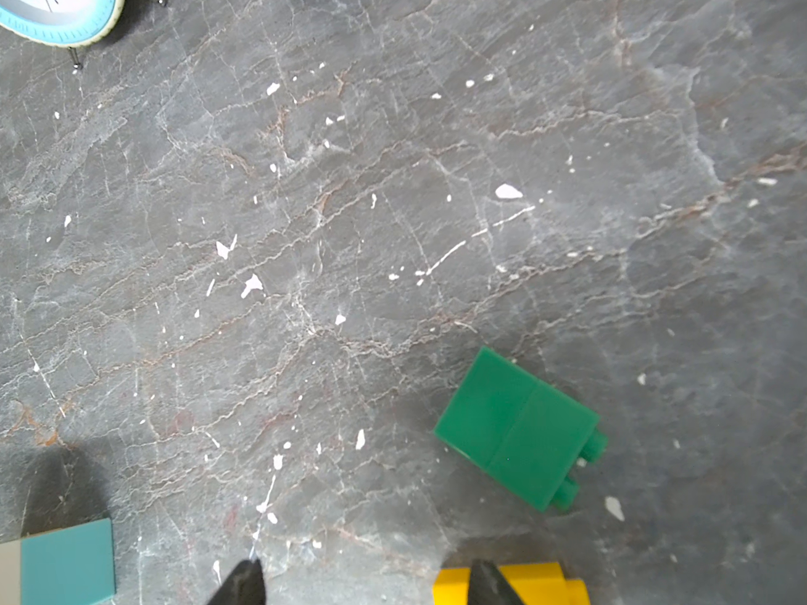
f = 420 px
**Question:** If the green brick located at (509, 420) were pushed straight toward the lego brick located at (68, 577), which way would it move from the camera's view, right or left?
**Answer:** Left

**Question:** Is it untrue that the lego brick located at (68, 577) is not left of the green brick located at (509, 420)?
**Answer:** Yes

